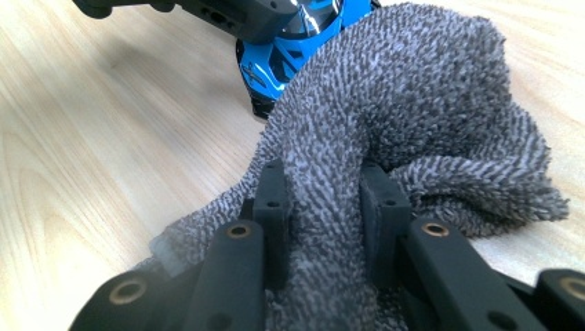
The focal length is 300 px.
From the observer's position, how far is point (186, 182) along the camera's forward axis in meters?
0.14

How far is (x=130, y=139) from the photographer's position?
6.44 inches

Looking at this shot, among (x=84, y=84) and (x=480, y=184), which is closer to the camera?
(x=480, y=184)

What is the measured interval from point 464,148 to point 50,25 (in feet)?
0.98

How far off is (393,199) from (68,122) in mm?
199

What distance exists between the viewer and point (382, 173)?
0.08 m

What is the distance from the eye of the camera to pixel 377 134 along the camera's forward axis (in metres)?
0.08

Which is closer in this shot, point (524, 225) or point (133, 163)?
point (524, 225)

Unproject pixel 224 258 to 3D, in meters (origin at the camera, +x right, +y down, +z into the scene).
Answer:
(-0.013, 0.018, 0.059)

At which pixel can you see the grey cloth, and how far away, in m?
(414, 111), 0.079 m

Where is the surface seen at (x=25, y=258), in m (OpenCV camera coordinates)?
(-0.133, 0.047, 0.148)

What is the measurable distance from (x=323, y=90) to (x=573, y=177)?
9.5 centimetres

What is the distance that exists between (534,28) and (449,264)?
0.13m

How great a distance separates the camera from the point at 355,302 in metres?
0.07

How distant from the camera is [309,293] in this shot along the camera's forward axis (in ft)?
0.23

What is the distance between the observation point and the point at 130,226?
0.463ft

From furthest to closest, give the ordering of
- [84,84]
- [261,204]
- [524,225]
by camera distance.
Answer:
1. [84,84]
2. [524,225]
3. [261,204]

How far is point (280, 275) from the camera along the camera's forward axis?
7.1 cm
